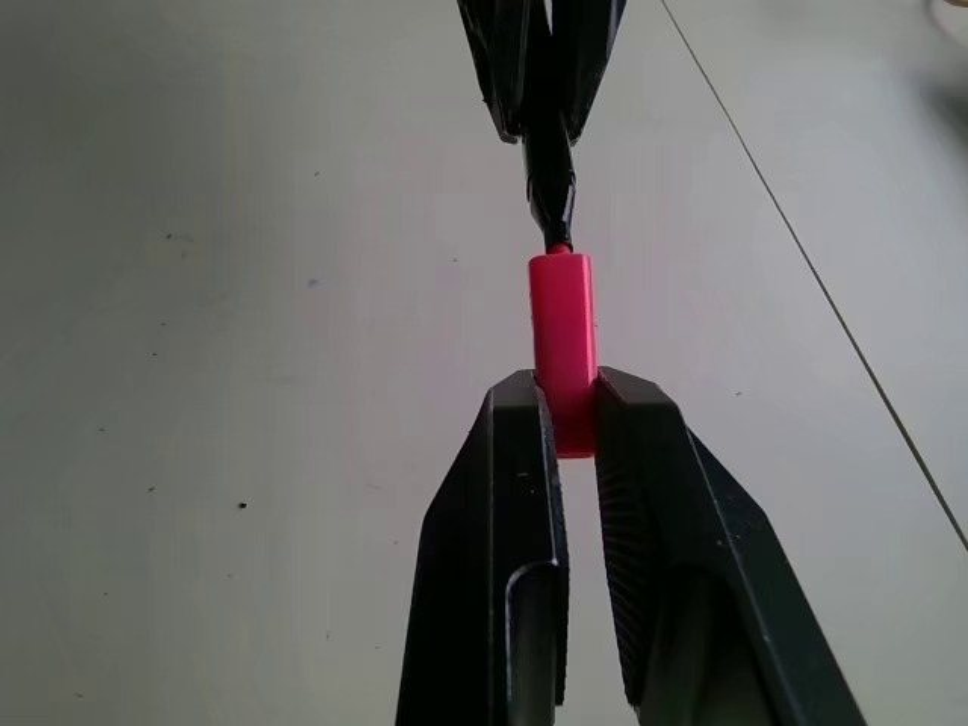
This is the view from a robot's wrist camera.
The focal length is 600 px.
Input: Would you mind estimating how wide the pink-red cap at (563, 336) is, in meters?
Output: 0.010 m
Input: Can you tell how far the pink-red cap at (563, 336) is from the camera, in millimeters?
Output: 97 mm
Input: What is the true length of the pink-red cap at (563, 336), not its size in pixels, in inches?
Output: 1.3 in
